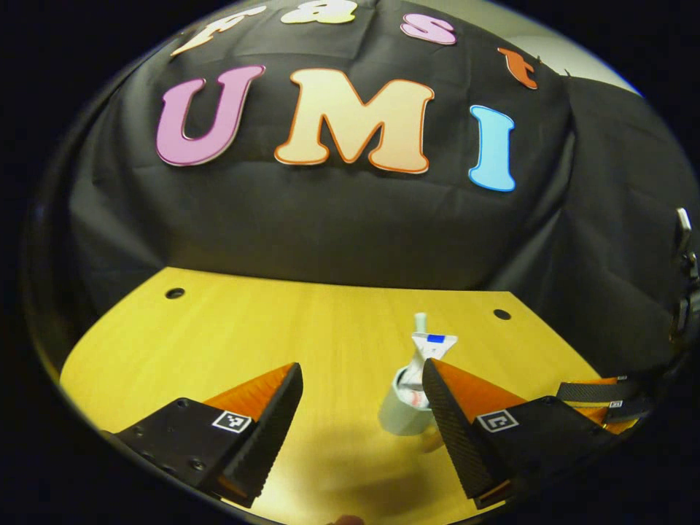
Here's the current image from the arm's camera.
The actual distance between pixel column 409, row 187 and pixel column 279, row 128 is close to 32.9 cm.
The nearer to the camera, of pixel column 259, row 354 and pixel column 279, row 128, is pixel column 259, row 354.
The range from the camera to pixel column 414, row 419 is 18.3 cm.
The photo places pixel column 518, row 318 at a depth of 47.7 cm.
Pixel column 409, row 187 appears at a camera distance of 49.2 cm.
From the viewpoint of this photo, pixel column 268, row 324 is 40.5 cm away.
